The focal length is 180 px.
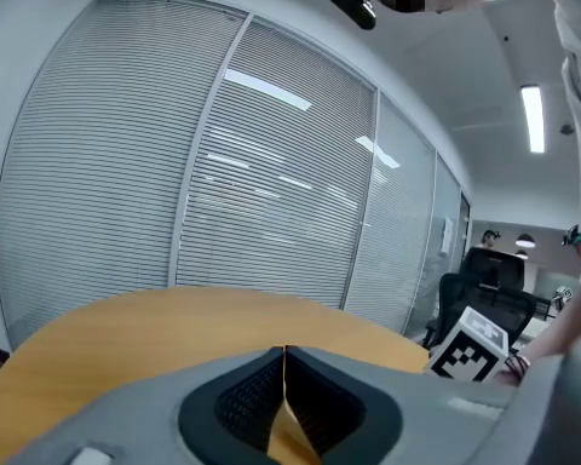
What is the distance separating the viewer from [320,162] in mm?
1075

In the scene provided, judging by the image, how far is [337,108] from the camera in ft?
3.673

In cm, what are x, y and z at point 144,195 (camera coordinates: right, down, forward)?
(-63.3, -17.9, 67.9)

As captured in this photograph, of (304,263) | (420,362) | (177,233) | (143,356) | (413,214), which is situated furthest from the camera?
(413,214)

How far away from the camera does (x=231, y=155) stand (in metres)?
0.847

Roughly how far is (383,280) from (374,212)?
58.8cm

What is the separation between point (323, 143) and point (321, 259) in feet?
2.363

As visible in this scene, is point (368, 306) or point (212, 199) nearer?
point (212, 199)

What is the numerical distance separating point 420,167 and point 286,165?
152.8 cm

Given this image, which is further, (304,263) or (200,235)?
(304,263)

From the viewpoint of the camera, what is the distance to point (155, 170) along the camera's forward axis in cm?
69.5

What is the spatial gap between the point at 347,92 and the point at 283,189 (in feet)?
3.062

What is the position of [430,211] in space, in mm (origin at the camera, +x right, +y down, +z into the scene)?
(1540, -276, 1750)

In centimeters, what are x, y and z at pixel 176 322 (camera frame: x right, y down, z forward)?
(-30.0, 22.6, 39.1)

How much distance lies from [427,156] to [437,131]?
62.4cm

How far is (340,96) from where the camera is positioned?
44.58 inches

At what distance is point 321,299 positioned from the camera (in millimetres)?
1137

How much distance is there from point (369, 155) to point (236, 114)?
0.948 meters

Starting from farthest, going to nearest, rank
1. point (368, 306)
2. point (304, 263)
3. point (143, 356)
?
1. point (368, 306)
2. point (304, 263)
3. point (143, 356)

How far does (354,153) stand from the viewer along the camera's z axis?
3.930ft

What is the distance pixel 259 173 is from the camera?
0.915m

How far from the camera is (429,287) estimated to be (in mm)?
1889

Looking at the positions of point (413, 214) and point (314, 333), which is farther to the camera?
point (413, 214)
